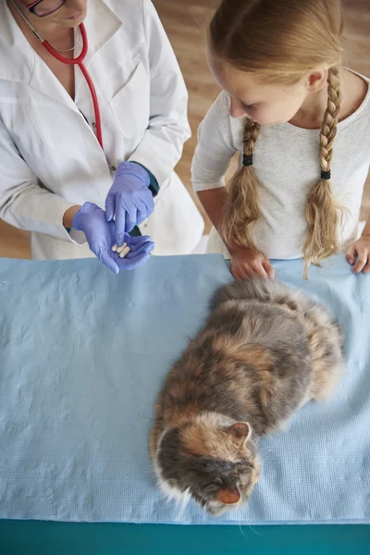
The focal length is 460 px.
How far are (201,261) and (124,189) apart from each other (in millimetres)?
281

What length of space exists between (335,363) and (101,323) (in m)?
0.56

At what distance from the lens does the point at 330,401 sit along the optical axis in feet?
3.26

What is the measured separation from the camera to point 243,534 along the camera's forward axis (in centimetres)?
90

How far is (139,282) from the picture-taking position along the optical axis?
3.97 ft

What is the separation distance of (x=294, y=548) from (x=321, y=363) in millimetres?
377

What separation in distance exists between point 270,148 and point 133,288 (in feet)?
1.59

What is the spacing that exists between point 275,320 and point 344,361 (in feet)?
0.59

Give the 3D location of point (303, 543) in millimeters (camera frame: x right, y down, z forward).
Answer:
(231, 517, 893)

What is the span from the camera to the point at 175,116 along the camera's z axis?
141 cm

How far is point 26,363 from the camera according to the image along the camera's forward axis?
43.2 inches

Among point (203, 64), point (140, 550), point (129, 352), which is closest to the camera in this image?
point (140, 550)

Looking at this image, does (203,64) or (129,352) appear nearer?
(129,352)

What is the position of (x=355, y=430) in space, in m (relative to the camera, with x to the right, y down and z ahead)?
(0.36, 0.32, 0.96)

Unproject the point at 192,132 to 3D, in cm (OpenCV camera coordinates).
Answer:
(4, -78, 248)

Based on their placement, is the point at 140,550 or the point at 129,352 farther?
the point at 129,352

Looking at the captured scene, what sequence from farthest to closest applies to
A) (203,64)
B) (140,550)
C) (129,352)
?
(203,64) > (129,352) > (140,550)

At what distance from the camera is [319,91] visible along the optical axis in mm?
976

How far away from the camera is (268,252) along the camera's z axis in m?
1.24

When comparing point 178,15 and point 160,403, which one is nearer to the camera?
point 160,403

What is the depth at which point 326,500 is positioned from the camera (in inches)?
35.6

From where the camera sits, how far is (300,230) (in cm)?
121

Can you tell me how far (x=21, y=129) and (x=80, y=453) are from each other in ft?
2.68
